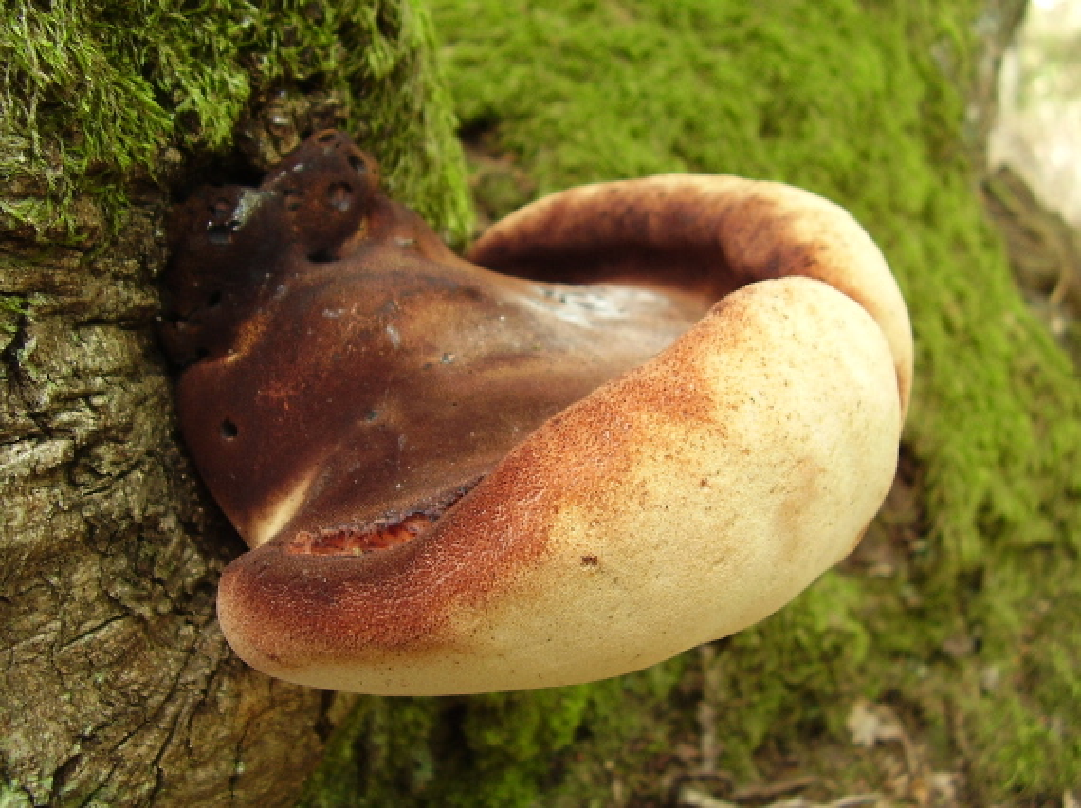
Q1. From where this photo was taken, how far away is the shelf mushroom at (x=528, y=422)? A rough figure will do. Tell me briefly.
A1. Depth: 25 cm.

